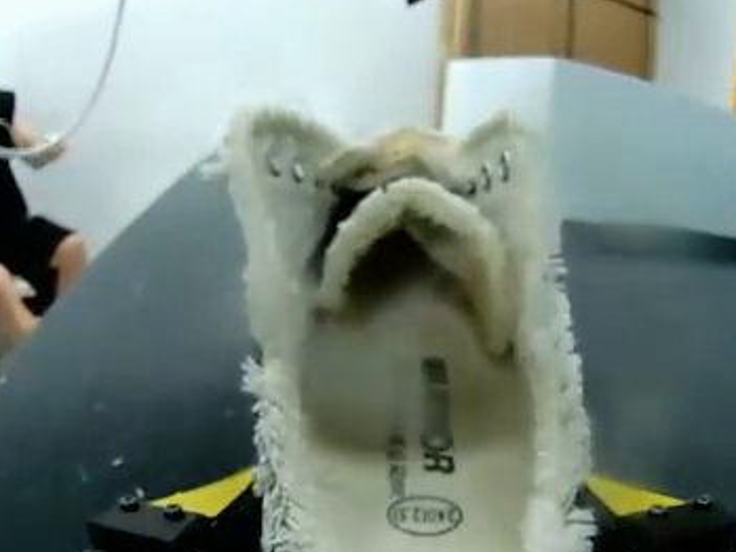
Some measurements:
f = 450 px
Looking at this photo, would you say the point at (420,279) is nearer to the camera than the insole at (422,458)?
No.
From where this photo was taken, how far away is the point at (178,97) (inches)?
54.5 inches.
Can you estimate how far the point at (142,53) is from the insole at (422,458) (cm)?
166.7 centimetres.
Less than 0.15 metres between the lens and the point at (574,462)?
Yes.
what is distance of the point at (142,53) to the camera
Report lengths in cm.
129.1 centimetres.
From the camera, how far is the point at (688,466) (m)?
0.120 metres.
